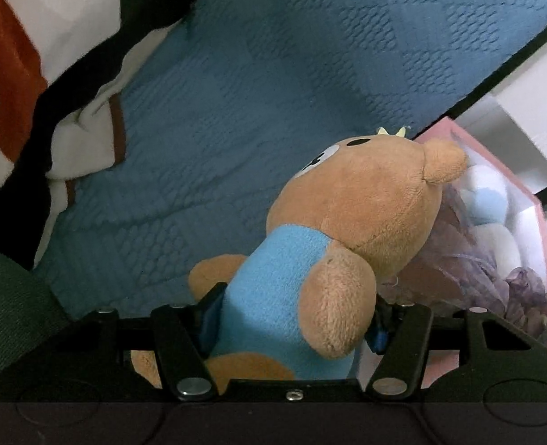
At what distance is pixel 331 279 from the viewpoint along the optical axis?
0.370ft

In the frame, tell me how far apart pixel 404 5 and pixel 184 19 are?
0.29m

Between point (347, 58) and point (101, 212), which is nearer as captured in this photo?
point (101, 212)

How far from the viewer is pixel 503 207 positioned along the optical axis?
1.490 feet

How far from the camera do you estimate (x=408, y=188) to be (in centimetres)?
13.0

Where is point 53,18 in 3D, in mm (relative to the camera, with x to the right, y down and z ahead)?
(-182, -163, 195)

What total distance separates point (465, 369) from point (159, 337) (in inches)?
3.02

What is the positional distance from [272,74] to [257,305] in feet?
1.30

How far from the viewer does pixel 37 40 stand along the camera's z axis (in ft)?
0.61

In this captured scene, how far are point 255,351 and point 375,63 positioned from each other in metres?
0.41

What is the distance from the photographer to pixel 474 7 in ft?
0.95

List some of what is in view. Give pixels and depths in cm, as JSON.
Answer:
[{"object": "brown plush bear", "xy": [366, 212], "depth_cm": 13.1}, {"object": "blue textured bedspread", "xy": [295, 60], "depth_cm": 42.9}]

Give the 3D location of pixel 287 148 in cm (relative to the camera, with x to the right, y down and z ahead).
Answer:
(1.7, -9.3, 42.1)

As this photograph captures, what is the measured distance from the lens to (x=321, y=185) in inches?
5.78

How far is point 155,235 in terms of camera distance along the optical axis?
320 millimetres

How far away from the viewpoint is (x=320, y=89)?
45.7cm

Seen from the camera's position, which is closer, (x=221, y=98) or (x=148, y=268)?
(x=148, y=268)

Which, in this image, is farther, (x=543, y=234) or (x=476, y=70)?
(x=543, y=234)
